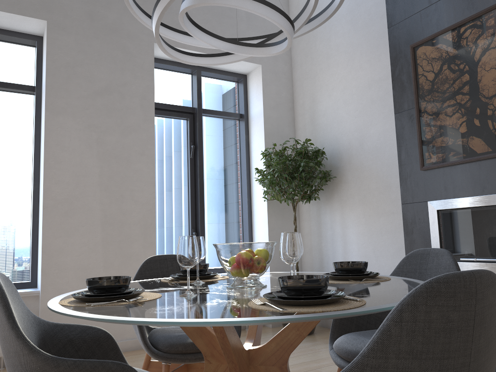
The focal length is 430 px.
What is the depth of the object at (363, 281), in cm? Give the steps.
Opposite edges: (329, 279), (390, 279)
True size ≈ 28.2 cm
Apparent size = 390 - 329 = 61 px
Depth = focal length * true size / apparent size = 430 * 28.2 / 61 = 198.8 cm
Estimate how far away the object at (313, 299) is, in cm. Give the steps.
Opposite edges: (263, 295), (345, 295)
True size ≈ 25.7 cm
Apparent size = 345 - 263 = 82 px
Depth = focal length * true size / apparent size = 430 * 25.7 / 82 = 134.8 cm
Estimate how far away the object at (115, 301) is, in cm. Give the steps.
Opposite edges: (86, 305), (142, 296)
True size ≈ 20.8 cm
Apparent size = sqrt((142 - 86)^2 + (305 - 296)^2) = 57 px
Depth = focal length * true size / apparent size = 430 * 20.8 / 57 = 156.9 cm
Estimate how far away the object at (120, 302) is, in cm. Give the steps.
Opposite edges: (59, 303), (161, 296)
True size ≈ 37.5 cm
Apparent size = sqrt((161 - 59)^2 + (303 - 296)^2) = 102 px
Depth = focal length * true size / apparent size = 430 * 37.5 / 102 = 158.1 cm
